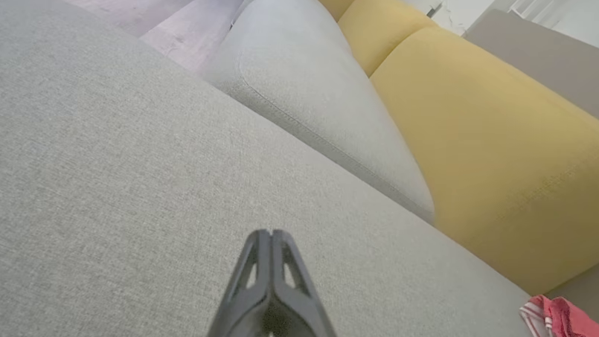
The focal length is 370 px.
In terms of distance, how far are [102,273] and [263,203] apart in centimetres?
15.2

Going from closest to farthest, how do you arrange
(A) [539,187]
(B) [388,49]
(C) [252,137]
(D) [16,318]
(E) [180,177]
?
(D) [16,318], (E) [180,177], (C) [252,137], (A) [539,187], (B) [388,49]

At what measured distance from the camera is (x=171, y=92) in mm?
355

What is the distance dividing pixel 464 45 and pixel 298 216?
115.9cm

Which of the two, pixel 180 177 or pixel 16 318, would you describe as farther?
pixel 180 177

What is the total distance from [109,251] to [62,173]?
5.9 centimetres

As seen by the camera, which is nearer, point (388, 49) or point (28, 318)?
point (28, 318)

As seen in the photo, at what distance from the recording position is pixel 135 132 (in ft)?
0.899

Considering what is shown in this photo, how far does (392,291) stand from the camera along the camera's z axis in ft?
1.127

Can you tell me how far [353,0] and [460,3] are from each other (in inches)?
27.71

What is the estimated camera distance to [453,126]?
99.3 centimetres

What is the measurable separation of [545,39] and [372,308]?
1.459m

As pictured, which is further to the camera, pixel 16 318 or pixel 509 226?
pixel 509 226

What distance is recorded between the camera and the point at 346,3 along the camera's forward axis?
2419mm

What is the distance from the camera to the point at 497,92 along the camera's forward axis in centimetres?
95.4

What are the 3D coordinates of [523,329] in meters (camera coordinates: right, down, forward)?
(0.292, 0.211, 0.483)

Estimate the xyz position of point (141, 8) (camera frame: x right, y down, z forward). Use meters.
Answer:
(-0.621, -0.633, 1.393)

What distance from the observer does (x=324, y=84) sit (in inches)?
32.66

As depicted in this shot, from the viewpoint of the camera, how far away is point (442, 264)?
470mm

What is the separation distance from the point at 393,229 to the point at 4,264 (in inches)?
15.42

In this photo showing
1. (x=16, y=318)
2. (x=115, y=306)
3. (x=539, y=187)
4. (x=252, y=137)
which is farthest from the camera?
(x=539, y=187)

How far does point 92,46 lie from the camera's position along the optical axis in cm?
33.2

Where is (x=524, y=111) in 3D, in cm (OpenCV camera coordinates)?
(50.2, -12.6, 85.3)
